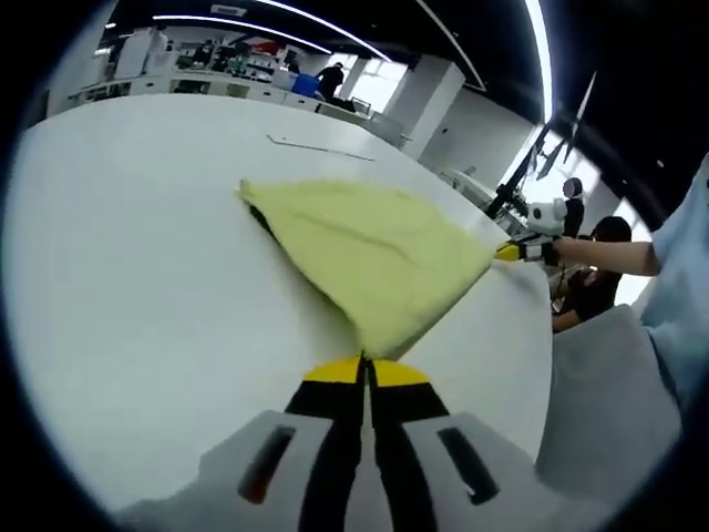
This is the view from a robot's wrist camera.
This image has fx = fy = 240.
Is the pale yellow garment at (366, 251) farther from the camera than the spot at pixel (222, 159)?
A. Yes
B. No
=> B. No
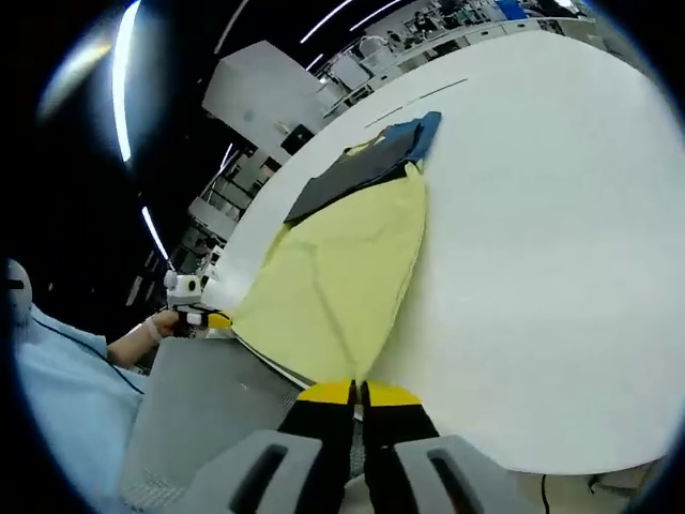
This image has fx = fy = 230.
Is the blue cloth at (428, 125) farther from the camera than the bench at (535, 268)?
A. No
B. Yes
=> B. Yes
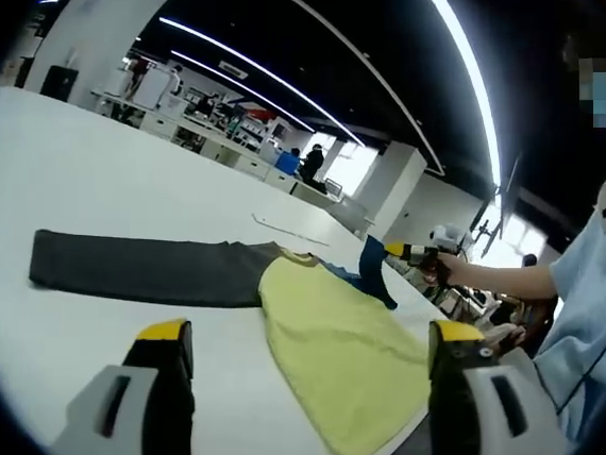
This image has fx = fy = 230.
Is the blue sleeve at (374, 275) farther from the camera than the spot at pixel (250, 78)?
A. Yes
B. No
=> B. No
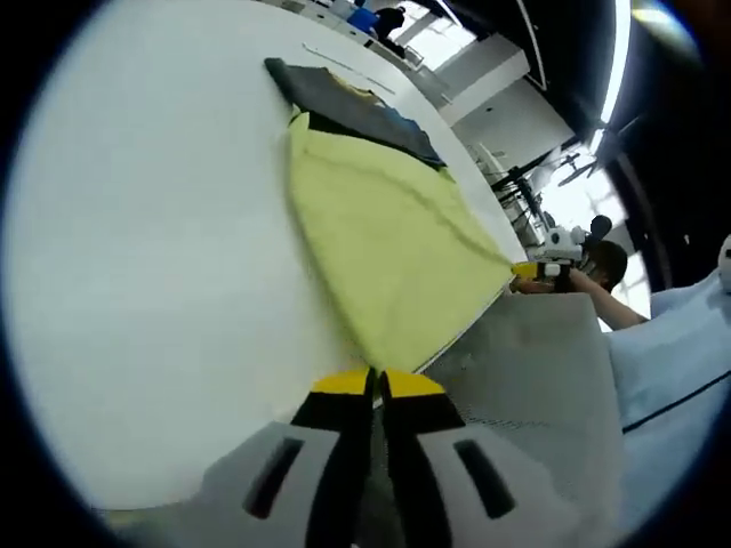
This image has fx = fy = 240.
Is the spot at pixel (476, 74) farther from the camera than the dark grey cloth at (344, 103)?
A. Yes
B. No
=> A. Yes
